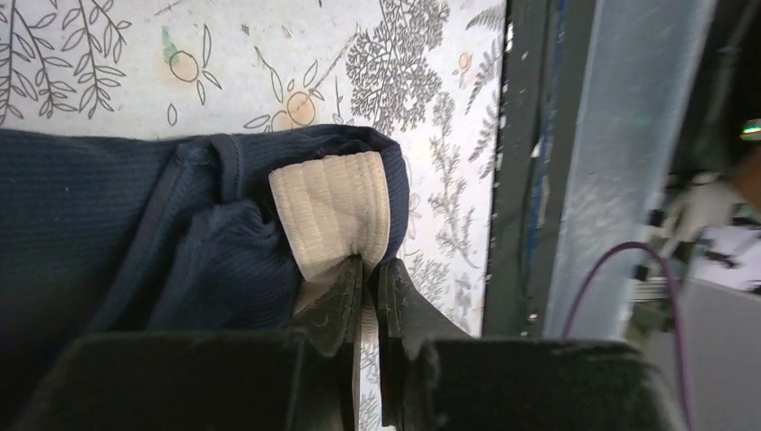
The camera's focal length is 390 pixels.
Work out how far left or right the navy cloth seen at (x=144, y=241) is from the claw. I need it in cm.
About 6.6 centimetres to the left, I think.

